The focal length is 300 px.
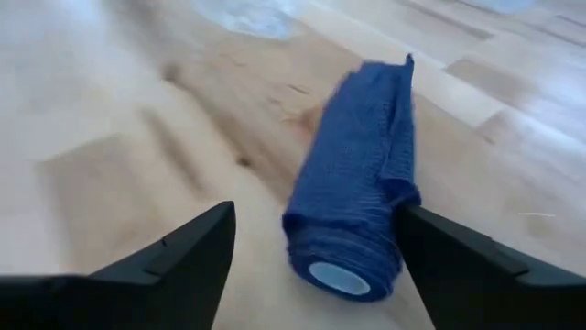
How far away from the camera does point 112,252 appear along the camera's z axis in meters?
0.136

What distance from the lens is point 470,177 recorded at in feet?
0.529

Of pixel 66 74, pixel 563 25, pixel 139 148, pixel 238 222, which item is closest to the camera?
pixel 238 222

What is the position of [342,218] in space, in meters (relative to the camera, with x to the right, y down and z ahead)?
(0.016, 0.018, 0.097)

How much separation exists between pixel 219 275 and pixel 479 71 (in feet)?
0.784

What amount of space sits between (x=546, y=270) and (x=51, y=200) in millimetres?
202

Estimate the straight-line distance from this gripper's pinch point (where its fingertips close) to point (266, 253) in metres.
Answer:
0.041

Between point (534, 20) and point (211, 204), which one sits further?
point (534, 20)

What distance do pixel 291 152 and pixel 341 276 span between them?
9.0cm

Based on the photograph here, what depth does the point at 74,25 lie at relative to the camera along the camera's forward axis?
28.6 centimetres

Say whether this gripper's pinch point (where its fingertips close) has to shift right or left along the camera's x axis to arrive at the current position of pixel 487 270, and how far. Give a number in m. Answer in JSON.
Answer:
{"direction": "right", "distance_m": 0.033}

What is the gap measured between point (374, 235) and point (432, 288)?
0.071 ft

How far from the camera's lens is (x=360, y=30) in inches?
10.72

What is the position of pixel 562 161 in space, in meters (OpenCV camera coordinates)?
(0.153, -0.001, 0.167)

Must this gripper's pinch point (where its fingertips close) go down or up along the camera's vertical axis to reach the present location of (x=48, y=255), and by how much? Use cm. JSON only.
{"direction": "down", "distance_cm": 2.4}

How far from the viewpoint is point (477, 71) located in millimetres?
227

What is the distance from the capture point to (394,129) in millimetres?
120

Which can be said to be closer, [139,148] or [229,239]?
[229,239]

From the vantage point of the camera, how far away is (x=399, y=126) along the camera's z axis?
0.399 ft

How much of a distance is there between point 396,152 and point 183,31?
0.802 ft

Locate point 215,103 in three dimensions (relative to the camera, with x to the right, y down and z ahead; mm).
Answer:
(-54, -42, 207)

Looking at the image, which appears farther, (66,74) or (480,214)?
(66,74)

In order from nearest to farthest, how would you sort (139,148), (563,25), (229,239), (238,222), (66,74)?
(229,239), (238,222), (139,148), (66,74), (563,25)

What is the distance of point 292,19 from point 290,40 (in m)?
0.041

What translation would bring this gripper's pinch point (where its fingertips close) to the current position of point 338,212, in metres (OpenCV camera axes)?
(0.004, -0.002, -0.010)

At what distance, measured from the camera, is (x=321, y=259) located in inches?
3.76

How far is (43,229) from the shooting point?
14.4cm
